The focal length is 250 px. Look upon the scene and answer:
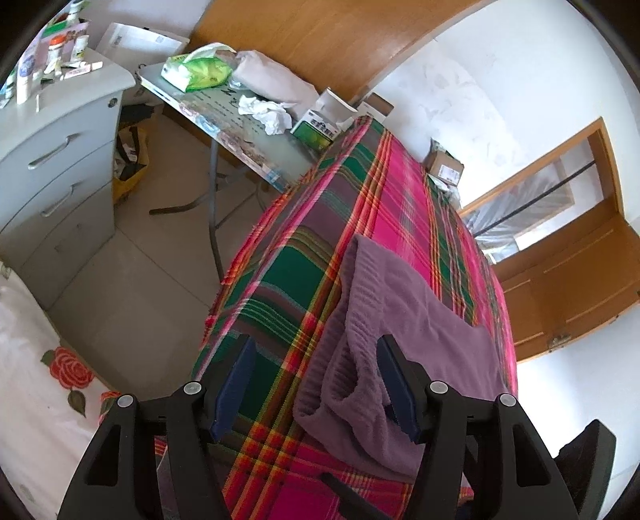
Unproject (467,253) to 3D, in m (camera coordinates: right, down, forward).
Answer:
(0.361, -0.053, 0.521)

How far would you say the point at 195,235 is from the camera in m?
0.853

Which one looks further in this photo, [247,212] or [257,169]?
[247,212]

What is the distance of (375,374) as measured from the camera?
0.417ft

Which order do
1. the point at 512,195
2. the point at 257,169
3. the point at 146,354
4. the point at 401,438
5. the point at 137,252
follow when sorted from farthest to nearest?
the point at 512,195, the point at 137,252, the point at 146,354, the point at 257,169, the point at 401,438

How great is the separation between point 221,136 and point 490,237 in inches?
86.72

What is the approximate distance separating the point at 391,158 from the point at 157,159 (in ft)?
3.275

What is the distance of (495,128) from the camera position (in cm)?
98.3

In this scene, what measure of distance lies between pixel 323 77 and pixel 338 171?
74.6cm

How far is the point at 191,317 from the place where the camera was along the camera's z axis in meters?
0.741

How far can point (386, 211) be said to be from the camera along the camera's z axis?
0.300m

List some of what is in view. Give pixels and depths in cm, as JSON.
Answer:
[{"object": "cluttered folding table", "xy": [256, 132], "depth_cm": 41.0}, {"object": "purple garment", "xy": [404, 320], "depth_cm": 18.2}, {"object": "plaid cloth", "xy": [288, 272], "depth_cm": 16.3}]

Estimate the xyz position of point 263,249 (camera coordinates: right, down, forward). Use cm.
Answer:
(-5.1, -2.4, 22.4)

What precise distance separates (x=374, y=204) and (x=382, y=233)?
0.045 metres

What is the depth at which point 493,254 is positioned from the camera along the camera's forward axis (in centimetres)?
188.2

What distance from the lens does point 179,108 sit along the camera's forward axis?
326mm

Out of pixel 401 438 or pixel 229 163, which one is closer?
pixel 401 438

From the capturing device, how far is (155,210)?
759 millimetres
